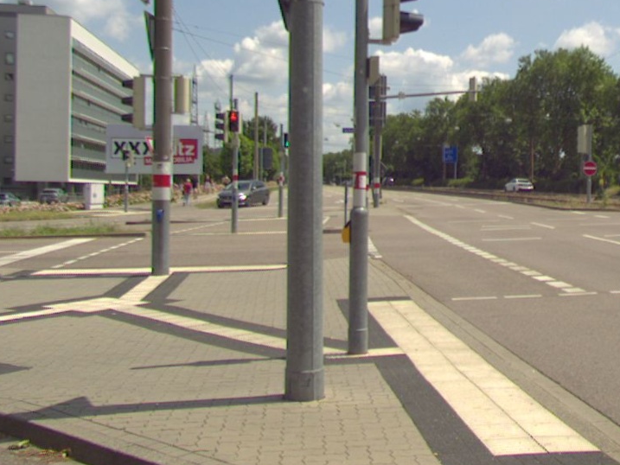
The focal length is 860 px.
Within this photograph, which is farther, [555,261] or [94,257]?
[94,257]

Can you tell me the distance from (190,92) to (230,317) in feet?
17.8

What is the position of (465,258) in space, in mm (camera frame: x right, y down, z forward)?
(2963, 495, 16204)

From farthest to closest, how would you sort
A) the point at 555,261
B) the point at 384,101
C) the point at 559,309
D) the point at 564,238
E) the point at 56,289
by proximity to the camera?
the point at 384,101
the point at 564,238
the point at 555,261
the point at 56,289
the point at 559,309

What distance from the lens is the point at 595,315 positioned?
29.6 ft

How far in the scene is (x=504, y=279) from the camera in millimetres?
12556

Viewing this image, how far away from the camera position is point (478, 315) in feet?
31.1

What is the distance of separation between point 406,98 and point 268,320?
3195 centimetres

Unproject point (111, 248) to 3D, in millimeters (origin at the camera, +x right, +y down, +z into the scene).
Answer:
(-4419, 333, 21102)

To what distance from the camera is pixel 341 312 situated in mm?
10046

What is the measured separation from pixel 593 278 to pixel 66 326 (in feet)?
23.3

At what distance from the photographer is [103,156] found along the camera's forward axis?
7924 centimetres

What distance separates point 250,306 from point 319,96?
18.3ft

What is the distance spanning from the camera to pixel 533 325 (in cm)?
844

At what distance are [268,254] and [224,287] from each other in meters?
5.45

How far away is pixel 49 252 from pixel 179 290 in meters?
7.94

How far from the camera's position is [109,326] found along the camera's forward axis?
32.9ft

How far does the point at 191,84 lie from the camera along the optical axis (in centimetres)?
1467

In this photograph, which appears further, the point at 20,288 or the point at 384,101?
the point at 384,101

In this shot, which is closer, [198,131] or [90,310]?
[90,310]

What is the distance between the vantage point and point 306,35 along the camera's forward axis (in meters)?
5.62

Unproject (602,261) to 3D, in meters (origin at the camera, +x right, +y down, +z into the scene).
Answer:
(5.18, 0.53, 14.77)

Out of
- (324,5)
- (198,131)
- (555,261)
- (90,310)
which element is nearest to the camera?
(324,5)
